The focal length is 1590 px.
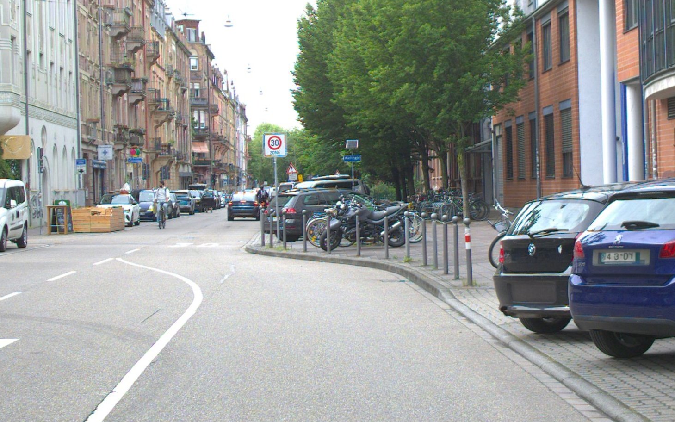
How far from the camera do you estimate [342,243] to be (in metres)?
34.4

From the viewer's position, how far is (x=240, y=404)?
1090 cm

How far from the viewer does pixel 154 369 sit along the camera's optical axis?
513 inches

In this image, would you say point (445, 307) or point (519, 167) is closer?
point (445, 307)

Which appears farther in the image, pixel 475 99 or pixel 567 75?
pixel 567 75

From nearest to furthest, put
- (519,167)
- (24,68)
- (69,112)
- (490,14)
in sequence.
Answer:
(490,14) → (24,68) → (519,167) → (69,112)

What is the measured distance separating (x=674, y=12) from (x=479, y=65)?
17.1 m

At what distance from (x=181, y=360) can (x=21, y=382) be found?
6.07 ft

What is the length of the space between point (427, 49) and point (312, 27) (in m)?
27.8

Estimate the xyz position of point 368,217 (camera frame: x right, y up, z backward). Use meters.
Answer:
(0.68, -0.14, -35.41)

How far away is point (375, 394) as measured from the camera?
11.5m

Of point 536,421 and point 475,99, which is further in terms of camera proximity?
point 475,99

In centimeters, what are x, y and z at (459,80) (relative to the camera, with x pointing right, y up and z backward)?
(393, 416, -5108)

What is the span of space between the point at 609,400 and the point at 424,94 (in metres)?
40.3

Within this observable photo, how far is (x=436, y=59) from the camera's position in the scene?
51070 mm

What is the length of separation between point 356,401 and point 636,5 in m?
33.2

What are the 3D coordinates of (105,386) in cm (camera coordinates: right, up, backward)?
(-175, -132, -1197)

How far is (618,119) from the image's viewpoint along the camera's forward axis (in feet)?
153

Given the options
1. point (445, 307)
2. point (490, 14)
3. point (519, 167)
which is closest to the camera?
point (445, 307)

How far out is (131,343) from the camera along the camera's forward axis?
15.3 meters

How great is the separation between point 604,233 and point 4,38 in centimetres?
4764

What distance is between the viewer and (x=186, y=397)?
11.3 meters

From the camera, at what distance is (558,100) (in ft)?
185
